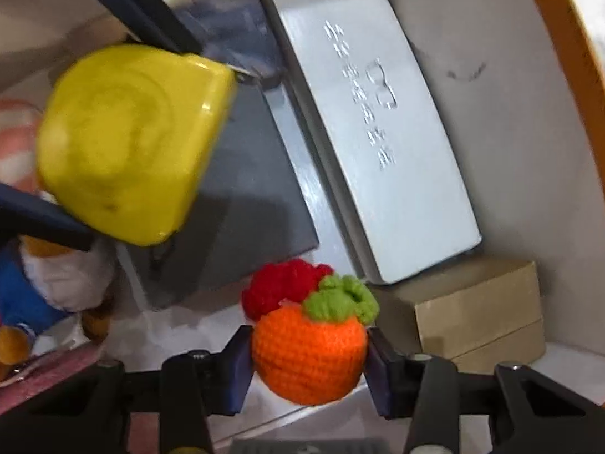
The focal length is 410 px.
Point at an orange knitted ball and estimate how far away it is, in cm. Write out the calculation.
Position in the image: (310, 362)
Edge pixels: (251, 344), (362, 368)
Size in pixels = √((362 - 251)² + (368 - 344)²) = 114 px
True size ≈ 3.4 cm
Distance from the camera = focal length × true size / size in pixels = 410 × 3.4 / 114 = 12.2 cm
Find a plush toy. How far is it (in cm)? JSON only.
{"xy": [313, 316], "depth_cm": 11.8}
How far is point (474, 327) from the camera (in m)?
0.156
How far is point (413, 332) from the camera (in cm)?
15.7
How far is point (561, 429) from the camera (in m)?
0.059
